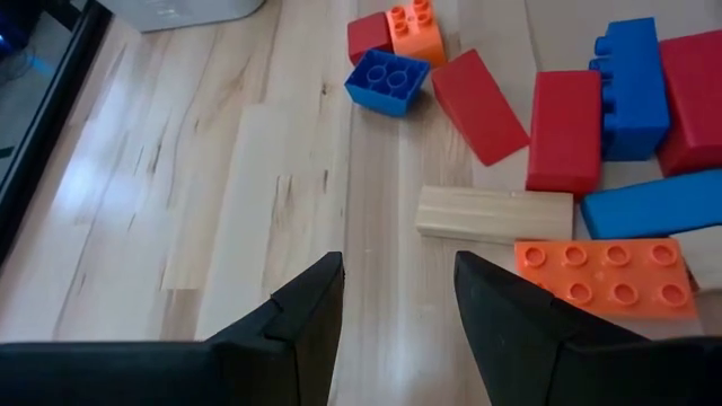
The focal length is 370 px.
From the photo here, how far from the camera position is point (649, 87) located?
0.17 metres

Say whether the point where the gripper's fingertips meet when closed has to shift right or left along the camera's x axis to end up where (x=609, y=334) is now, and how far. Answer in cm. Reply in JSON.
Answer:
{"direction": "right", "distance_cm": 3.0}

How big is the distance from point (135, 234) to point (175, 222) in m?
0.04

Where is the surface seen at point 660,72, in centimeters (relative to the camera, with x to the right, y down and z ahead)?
(13.8, -6.2, 16.9)

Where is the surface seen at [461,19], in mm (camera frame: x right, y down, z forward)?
(70, -134, 261)

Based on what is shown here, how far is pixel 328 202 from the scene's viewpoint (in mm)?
236

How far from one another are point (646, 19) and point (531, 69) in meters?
0.06

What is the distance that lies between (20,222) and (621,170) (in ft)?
1.56

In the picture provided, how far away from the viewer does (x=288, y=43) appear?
1.026ft

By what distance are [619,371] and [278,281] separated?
0.657 feet

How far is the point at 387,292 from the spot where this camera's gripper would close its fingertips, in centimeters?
9.6

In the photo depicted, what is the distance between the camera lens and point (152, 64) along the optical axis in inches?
14.53

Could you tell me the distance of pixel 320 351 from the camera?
2.99 inches

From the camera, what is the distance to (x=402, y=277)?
20.1cm

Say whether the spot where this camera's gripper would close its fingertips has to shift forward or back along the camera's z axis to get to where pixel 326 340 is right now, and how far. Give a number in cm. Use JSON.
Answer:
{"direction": "back", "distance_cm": 2.8}

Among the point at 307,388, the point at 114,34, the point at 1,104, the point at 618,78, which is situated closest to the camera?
the point at 307,388

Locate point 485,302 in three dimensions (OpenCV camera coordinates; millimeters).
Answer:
(28, 22, 84)

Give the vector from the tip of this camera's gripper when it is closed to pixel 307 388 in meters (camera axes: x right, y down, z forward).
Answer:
(-0.021, 0.015, -0.042)

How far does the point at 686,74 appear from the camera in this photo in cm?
16.5

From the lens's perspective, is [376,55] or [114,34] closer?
[376,55]

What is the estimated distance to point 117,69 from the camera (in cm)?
38.8

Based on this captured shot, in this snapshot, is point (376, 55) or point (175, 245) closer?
point (376, 55)

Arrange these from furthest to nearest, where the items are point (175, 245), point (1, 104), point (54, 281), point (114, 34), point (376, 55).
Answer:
point (1, 104) > point (114, 34) > point (54, 281) > point (175, 245) > point (376, 55)

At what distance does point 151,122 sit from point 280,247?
200 millimetres

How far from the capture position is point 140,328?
245 mm

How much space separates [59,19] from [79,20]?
8.6 cm

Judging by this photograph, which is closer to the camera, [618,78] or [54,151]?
[618,78]
